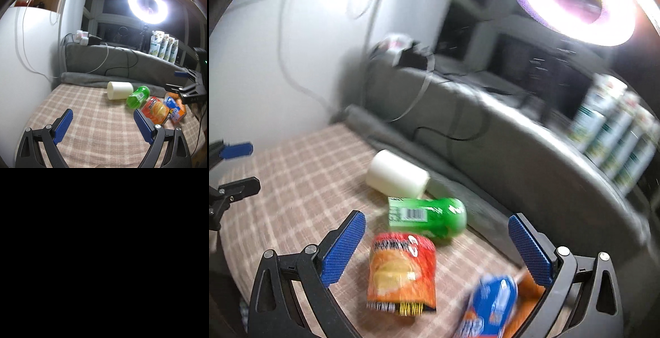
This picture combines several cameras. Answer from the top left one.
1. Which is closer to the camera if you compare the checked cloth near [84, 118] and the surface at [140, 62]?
I'd say the checked cloth near [84, 118].
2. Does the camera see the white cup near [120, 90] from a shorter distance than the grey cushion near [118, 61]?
Yes.
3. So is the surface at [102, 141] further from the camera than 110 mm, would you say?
Yes.
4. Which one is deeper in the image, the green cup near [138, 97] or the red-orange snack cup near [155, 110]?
The green cup is more distant.
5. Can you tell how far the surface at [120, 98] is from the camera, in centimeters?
Depth: 31.8 cm.
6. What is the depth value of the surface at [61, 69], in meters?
The surface at [61, 69] sits about 0.441 m away.
